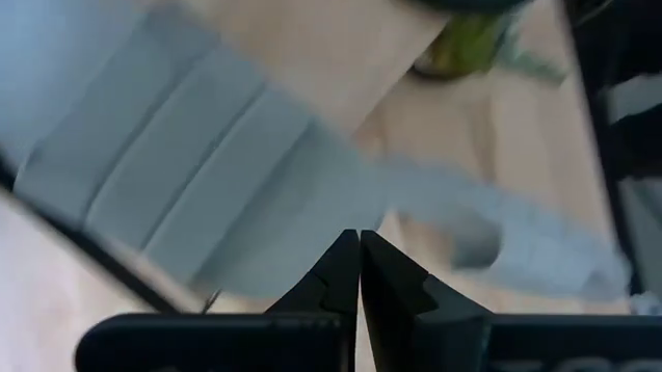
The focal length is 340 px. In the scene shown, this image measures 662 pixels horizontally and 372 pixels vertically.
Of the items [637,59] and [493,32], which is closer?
[493,32]

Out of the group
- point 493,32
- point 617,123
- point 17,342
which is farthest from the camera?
point 617,123

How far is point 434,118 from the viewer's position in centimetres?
34.6

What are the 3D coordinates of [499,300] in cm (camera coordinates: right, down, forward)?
(17.6, 12.0, 34.7)

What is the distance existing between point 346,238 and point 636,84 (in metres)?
0.418

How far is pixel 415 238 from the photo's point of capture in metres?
0.342

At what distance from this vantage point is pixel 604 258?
0.250 m

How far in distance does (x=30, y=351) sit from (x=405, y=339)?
16.21 inches

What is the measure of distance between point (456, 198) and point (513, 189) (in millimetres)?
132

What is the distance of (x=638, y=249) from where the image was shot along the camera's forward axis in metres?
0.360

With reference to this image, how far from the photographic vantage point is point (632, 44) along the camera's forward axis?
0.326 metres

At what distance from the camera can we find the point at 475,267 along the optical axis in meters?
0.290

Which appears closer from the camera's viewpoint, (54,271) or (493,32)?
(493,32)

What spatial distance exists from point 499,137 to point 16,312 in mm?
503

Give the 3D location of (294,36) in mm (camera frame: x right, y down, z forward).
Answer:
(-19, -78, 177)

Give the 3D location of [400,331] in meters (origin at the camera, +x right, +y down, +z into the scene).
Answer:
(0.013, 0.028, 0.064)

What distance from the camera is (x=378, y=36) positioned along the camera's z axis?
7.39 inches

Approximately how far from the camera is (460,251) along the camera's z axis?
1.103 feet

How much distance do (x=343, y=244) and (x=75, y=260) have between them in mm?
342

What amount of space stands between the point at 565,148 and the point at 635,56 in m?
0.105

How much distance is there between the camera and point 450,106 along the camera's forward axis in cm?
34.7

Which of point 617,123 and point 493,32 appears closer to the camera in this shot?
point 493,32

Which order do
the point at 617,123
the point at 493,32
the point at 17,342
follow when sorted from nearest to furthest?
1. the point at 493,32
2. the point at 17,342
3. the point at 617,123
